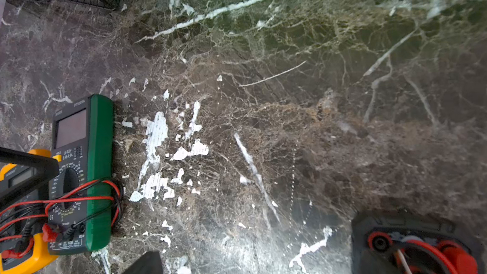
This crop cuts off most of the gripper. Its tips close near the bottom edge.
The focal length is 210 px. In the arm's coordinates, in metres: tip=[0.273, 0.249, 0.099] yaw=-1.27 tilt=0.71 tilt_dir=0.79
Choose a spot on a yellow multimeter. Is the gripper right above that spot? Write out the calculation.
Yellow multimeter: pixel (14, 267)
Where the gripper would land: (299, 225)
Gap right in the picture ≈ -0.319 m
Gap up in the picture ≈ -0.061 m
Picture right, in the arm's axes = (cos(yaw), sin(yaw)) = (cos(-1.27), sin(-1.27)) = (0.296, -0.955)
Picture up, in the arm's axes = (-sin(yaw), cos(yaw)) = (0.955, 0.296)
Move = gap right × picture right + gap up × picture up = -0.319 × (0.296, -0.955) + (-0.061) × (0.955, 0.296) = (-0.153, 0.287) m
Goal = tip + move = (0.273, 0.249) + (-0.153, 0.287) = (0.120, 0.536) m
Length of the move = √((-0.153)² + 0.287²) = 0.325 m
Lined up (within 0.02 m)? 0.325 ≥ 0.02, so no
